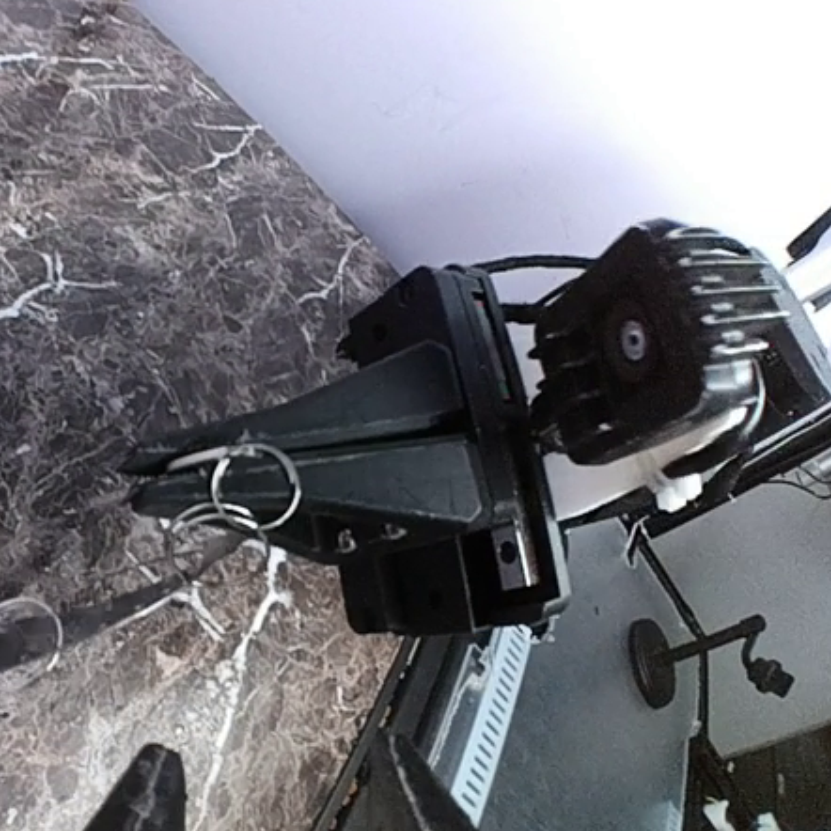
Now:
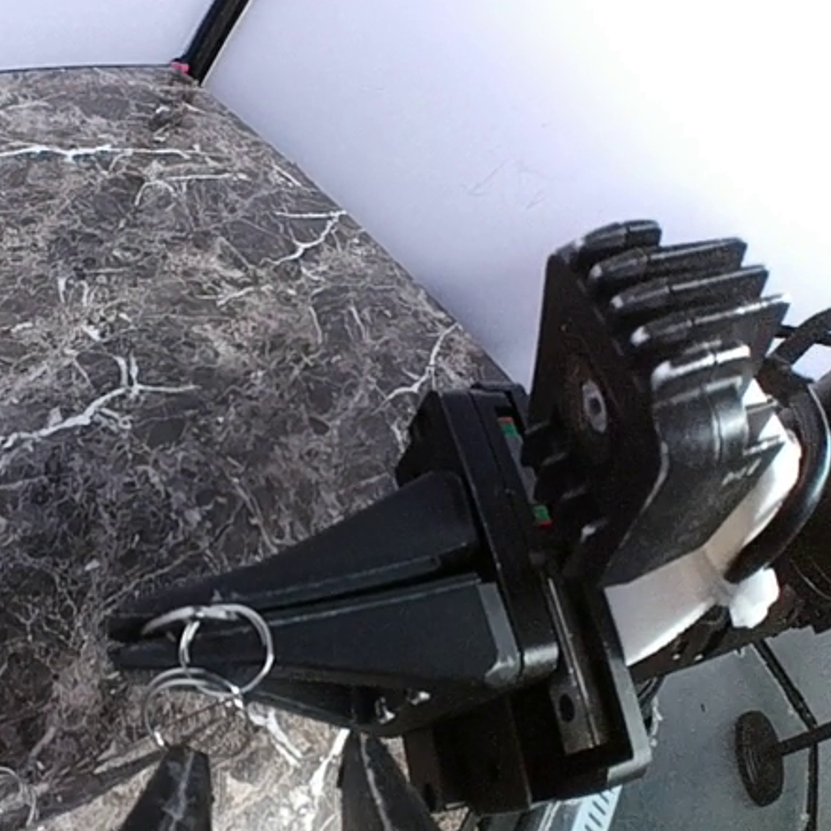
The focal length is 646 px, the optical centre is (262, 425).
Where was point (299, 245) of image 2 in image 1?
[216, 155]
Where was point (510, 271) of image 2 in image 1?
[420, 191]
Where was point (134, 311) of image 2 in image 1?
[59, 211]
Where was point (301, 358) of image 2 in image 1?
[216, 260]
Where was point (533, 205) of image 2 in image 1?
[445, 130]
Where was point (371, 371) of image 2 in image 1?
[282, 276]
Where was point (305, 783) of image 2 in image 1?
[229, 657]
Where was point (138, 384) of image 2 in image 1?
[63, 280]
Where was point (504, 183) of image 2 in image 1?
[419, 107]
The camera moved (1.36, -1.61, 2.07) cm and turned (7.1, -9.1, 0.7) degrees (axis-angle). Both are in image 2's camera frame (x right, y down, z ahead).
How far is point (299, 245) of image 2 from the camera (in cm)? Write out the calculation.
Match in image 1: (216, 155)
Lens distortion: too large to triangulate
Depth by eye ~ 59.0 cm
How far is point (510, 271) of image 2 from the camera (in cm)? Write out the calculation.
Match in image 1: (420, 191)
Lens distortion: too large to triangulate
Depth by eye ~ 67.7 cm
